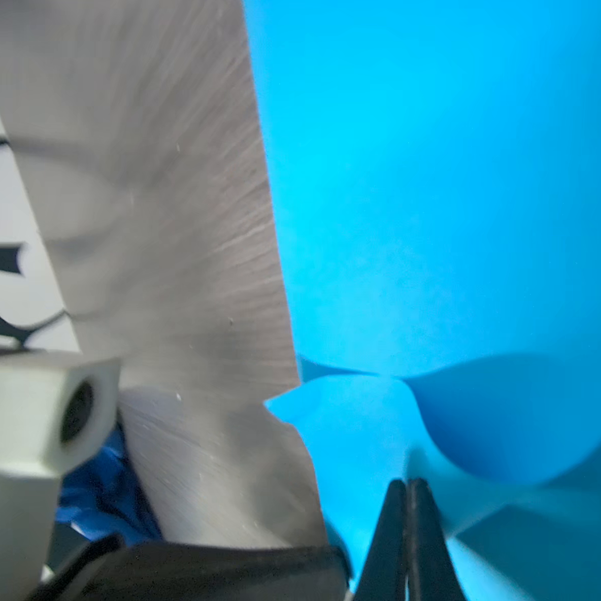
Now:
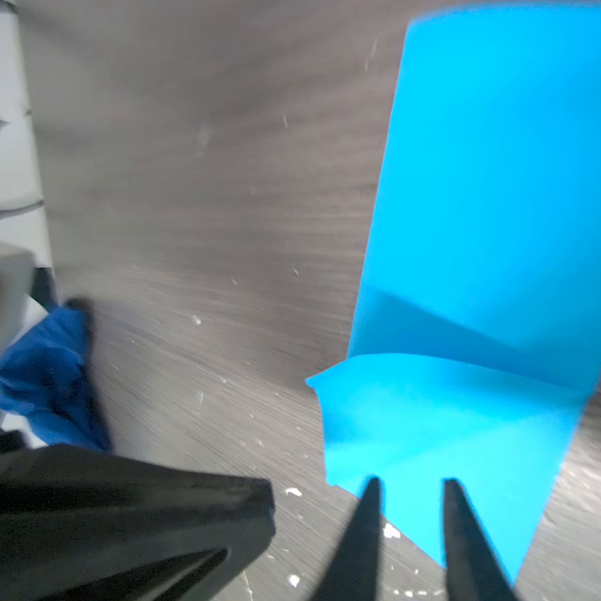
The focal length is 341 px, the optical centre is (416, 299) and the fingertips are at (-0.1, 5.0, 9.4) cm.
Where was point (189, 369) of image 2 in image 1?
[186, 449]
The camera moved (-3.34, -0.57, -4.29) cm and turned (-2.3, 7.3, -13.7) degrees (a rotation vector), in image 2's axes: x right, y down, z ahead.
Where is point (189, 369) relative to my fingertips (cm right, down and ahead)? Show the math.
Same point in image 1: (186, 449)
Lens distortion: small
Without the rotation = (186, 449) rotated by (2.3, -7.3, 13.7) degrees = (89, 379)
Disparity in x = 89 - 189 = -100 px
Pixels from centre = 89 - 416 = -327 px
Depth = (focal length × move right - pixels from centre × move ahead) / disparity = (341 × (-3.34) - (-327) × (-4.29)) / (-100) = (-1138.94 - 1402.83) / (-100) = -2541.77 / (-100) = 25.4 cm
Right of the camera ≈ -16.9 cm
Down from the camera ≈ 4.8 cm
Offset = (right, down, depth) - fingertips = (-16.9, 4.8, 25.4) - (-0.1, 5.0, 9.4) = (-16.8, -0.2, 16.0) cm
Between the fingers? no
